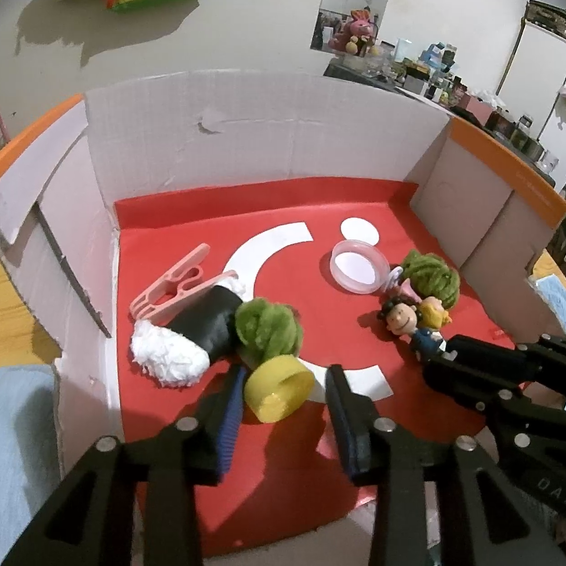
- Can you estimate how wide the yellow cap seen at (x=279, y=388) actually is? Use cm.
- 2.8 cm or so.
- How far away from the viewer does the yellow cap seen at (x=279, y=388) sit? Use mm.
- It's roughly 104 mm from the lens.
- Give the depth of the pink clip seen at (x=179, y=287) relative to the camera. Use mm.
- Close to 142 mm.
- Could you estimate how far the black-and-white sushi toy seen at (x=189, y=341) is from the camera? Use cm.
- It's roughly 11.8 cm from the lens.
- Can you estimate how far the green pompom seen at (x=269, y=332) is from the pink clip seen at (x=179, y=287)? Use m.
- The distance is about 0.060 m.
